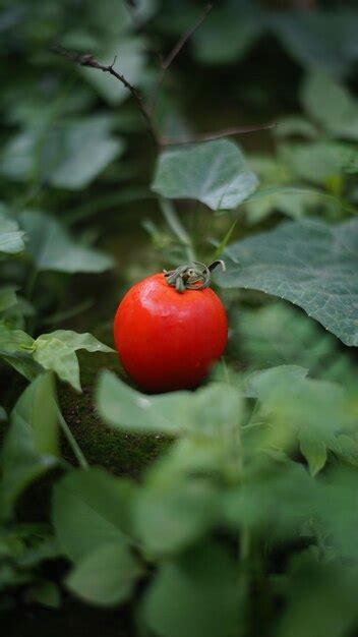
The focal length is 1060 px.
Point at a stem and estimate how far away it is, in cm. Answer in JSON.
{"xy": [177, 227], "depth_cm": 74.5}
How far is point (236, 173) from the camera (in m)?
0.661
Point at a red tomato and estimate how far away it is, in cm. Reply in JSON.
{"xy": [169, 334], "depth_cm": 57.7}
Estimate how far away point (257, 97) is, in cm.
100.6
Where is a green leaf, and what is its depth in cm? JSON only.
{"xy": [301, 411], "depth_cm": 45.4}
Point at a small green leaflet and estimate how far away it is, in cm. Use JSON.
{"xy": [168, 408], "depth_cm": 46.4}
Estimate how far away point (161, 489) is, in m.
0.445
